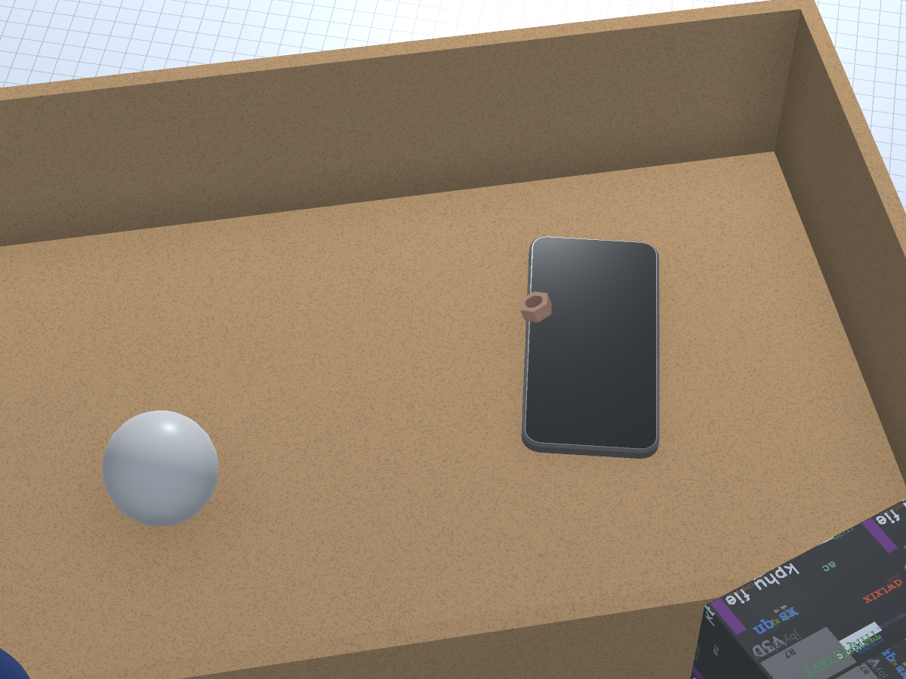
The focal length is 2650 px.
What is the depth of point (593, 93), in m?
1.545
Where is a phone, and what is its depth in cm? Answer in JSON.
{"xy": [593, 349], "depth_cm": 149.6}
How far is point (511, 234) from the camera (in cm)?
156.3
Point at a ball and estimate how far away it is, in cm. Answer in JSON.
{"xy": [160, 468], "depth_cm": 137.2}
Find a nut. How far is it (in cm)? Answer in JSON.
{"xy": [535, 306], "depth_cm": 151.4}
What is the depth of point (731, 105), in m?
1.577
